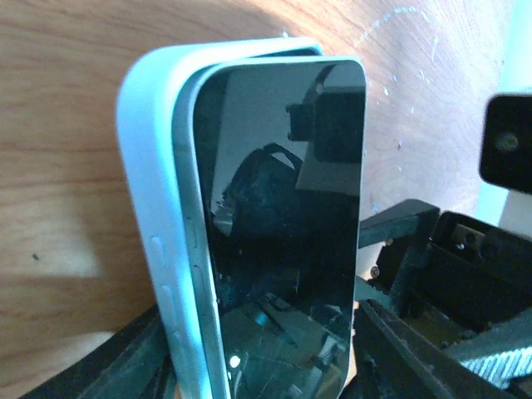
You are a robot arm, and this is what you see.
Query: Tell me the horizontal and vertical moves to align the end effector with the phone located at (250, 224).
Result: left 0.2 inches; up 1.4 inches
